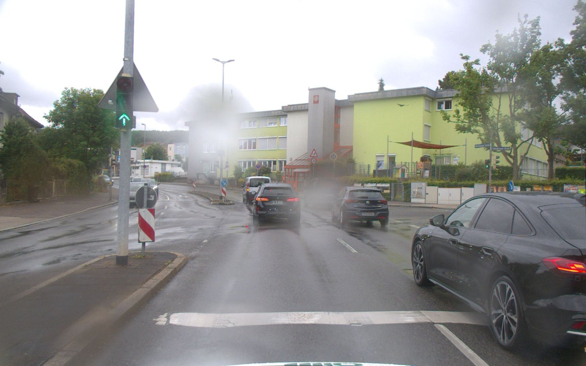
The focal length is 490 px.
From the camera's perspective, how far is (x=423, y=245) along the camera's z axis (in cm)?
737

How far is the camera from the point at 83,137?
38.9 metres

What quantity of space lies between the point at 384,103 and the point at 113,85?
50414mm

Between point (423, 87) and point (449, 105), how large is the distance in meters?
6.49

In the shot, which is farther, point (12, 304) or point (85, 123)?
point (85, 123)

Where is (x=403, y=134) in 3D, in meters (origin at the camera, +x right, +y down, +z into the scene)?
(11.82, -4.86, 55.10)

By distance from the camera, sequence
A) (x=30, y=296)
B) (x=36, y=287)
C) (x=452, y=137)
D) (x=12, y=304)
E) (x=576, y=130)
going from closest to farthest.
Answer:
(x=12, y=304), (x=30, y=296), (x=36, y=287), (x=576, y=130), (x=452, y=137)

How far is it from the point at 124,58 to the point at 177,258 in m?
3.52

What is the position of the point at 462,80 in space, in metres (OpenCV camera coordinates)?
(11.63, -6.72, 34.86)

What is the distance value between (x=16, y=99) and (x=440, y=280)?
45.8 metres

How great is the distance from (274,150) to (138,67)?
64.3 meters

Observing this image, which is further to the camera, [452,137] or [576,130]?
[452,137]

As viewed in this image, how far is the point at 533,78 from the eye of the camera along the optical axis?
1374 inches

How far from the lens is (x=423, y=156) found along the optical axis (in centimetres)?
5388

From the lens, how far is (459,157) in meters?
54.0

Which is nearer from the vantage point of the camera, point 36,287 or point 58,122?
point 36,287

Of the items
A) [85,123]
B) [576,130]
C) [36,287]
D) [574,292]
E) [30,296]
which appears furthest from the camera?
[85,123]

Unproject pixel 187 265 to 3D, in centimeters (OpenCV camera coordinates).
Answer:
(-203, 151, 908)

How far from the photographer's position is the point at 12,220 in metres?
19.7

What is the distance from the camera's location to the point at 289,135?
6784cm

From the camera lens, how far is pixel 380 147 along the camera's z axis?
56749mm

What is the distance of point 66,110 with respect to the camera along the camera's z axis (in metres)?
39.8

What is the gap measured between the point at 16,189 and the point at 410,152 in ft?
128
